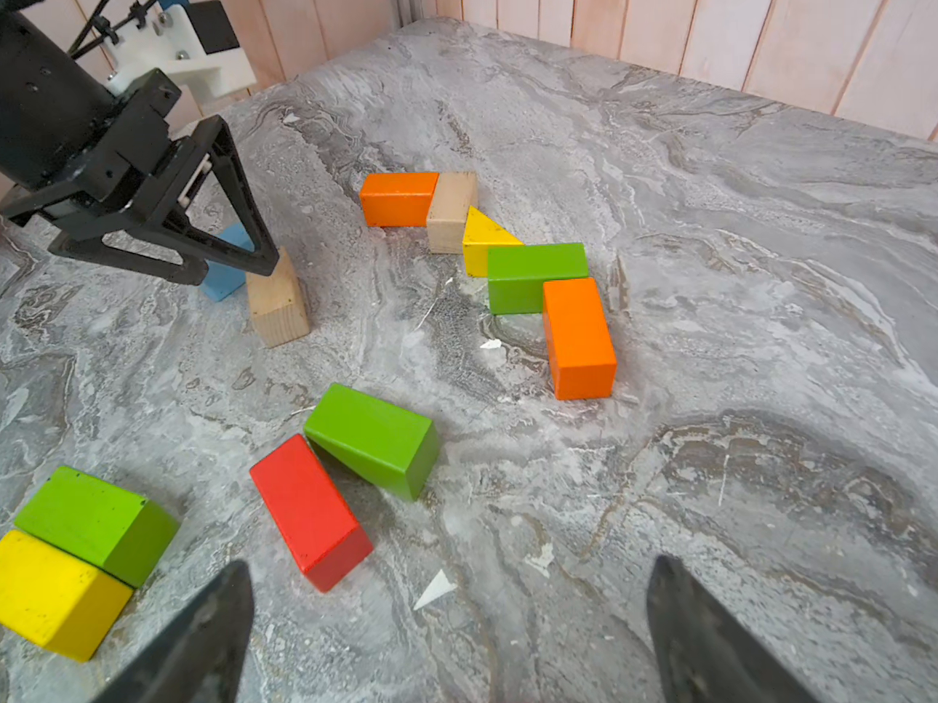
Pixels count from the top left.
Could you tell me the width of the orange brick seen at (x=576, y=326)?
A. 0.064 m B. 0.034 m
B
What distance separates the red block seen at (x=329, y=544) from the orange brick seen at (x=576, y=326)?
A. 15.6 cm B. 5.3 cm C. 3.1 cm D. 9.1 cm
A
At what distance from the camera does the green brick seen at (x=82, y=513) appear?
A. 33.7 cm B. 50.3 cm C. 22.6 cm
C
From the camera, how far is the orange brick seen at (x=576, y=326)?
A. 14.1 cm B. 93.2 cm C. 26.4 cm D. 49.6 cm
C
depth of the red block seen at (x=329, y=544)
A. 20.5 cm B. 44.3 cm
A
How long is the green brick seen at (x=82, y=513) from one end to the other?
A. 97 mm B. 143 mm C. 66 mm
C
